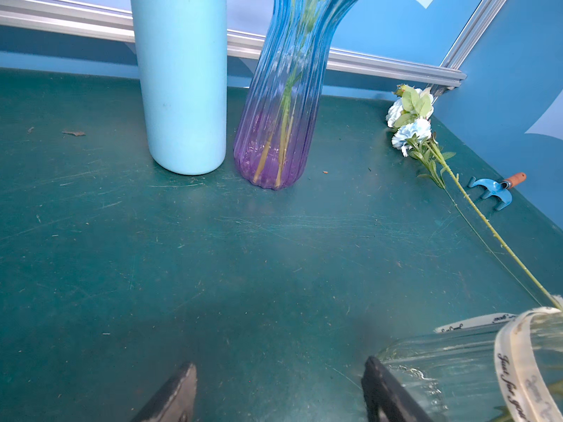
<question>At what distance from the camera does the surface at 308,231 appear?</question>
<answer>0.299 m, roughly.</answer>
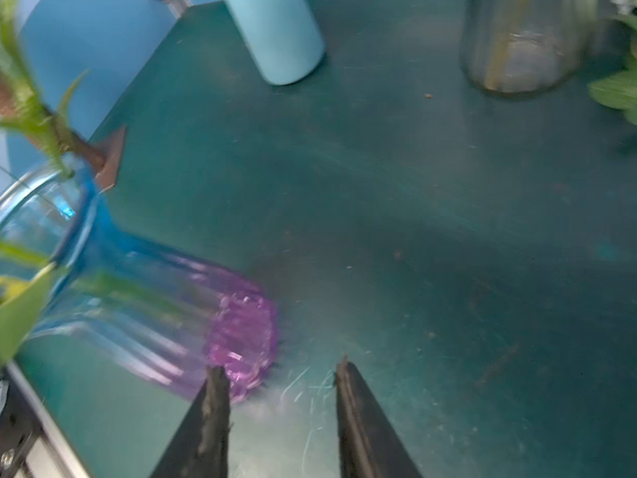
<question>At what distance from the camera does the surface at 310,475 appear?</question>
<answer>0.278 m, roughly.</answer>
